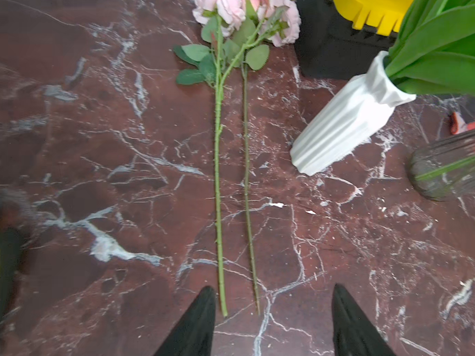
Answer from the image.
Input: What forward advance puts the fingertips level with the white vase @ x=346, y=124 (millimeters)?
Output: 180
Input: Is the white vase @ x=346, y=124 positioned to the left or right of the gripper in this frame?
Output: right
